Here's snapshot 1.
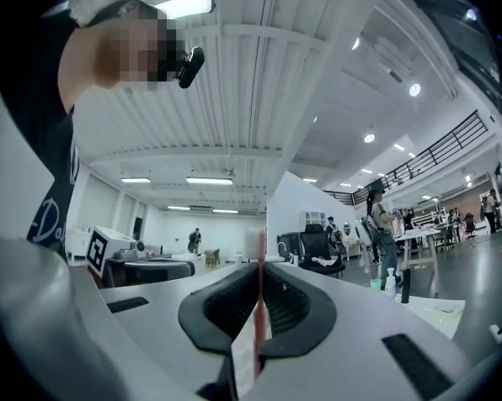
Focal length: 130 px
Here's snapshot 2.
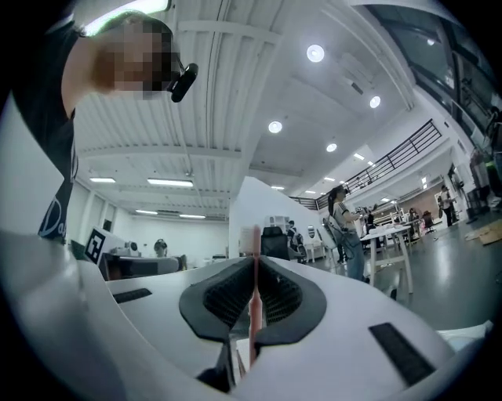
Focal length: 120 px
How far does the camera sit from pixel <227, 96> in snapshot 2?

around 1.25 metres

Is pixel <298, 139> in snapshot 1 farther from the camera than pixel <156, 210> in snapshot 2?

no

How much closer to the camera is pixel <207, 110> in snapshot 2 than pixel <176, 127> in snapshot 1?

0.46 metres

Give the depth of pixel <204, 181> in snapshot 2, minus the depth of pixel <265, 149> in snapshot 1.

0.83 metres

